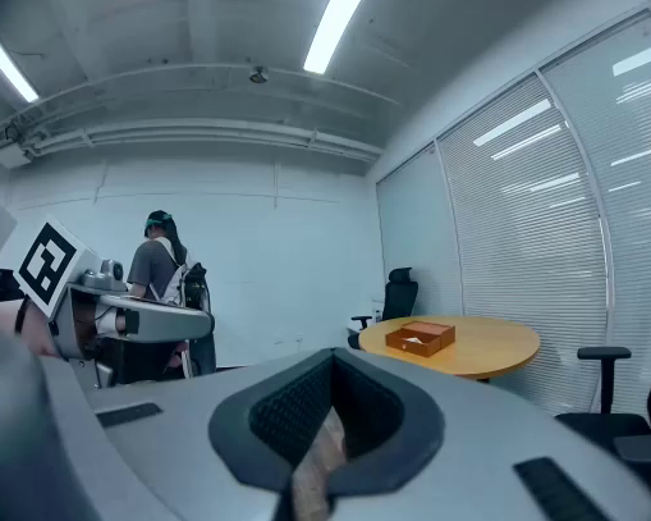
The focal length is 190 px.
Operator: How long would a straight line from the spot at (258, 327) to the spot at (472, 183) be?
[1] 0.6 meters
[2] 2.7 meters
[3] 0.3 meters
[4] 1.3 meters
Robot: [2] 2.7 meters
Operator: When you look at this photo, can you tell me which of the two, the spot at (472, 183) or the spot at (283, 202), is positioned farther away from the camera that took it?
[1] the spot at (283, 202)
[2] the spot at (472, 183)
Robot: [1] the spot at (283, 202)
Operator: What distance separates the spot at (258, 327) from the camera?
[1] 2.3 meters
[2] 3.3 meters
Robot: [1] 2.3 meters
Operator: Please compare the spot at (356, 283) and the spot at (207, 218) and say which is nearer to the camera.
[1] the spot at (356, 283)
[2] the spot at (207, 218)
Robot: [2] the spot at (207, 218)
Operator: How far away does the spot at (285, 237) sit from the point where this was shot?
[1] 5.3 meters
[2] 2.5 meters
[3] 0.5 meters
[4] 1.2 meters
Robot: [2] 2.5 meters
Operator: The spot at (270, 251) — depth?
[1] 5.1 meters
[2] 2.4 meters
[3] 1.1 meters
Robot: [2] 2.4 meters
